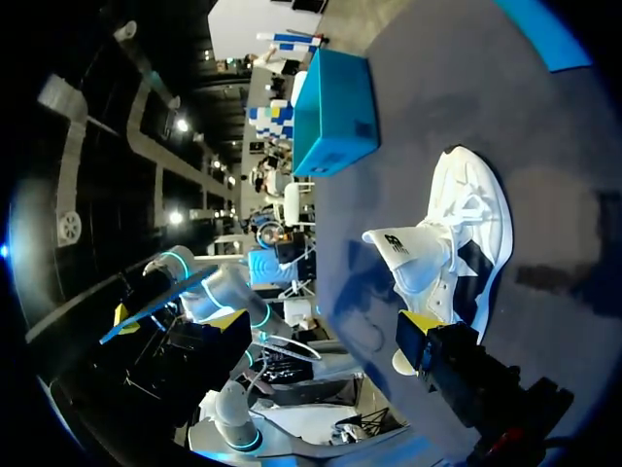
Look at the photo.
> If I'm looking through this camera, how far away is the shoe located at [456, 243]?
Roughly 0.17m from the viewpoint.
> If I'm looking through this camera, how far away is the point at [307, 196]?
Roughly 3.78m from the viewpoint.
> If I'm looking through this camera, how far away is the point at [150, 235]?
Roughly 4.25m from the viewpoint.
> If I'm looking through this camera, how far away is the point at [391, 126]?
Roughly 0.37m from the viewpoint.
